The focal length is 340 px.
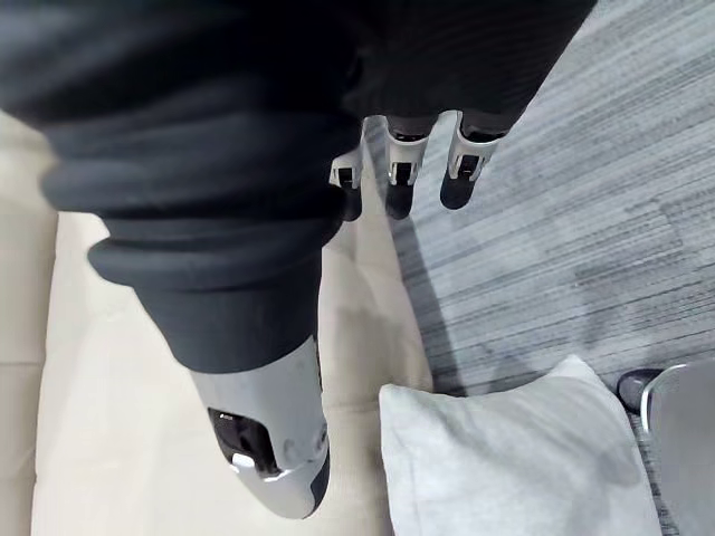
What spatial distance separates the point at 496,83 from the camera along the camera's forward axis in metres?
0.07

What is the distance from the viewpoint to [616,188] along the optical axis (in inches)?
21.18

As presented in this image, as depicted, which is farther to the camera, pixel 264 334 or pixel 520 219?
pixel 520 219

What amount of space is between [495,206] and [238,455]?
65.5 cm

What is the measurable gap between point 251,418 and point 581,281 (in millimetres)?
608

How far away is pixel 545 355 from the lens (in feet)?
1.76

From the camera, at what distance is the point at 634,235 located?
1.689 feet

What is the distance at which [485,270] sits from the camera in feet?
2.01

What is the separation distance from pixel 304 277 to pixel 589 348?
590mm

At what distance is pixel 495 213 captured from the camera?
629 mm

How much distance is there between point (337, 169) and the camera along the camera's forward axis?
0.470 feet

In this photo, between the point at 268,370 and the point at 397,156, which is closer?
the point at 268,370

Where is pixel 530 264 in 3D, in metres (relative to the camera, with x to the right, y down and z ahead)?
(0.312, -0.029, 0.580)

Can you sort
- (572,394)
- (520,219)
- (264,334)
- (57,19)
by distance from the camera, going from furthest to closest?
(520,219) > (572,394) > (264,334) > (57,19)

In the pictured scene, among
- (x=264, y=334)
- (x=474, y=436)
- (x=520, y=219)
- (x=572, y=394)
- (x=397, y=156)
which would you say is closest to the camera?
(x=264, y=334)

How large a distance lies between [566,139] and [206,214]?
2.355 ft

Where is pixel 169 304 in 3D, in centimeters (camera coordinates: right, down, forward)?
(-3.2, 0.4, 6.0)

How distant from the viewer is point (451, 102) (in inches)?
2.90

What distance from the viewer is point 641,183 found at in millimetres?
522

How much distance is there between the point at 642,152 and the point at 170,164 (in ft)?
2.34

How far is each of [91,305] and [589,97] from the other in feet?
2.85

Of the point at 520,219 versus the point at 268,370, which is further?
the point at 520,219

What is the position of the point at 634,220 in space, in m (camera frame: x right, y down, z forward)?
(0.441, -0.093, 0.518)
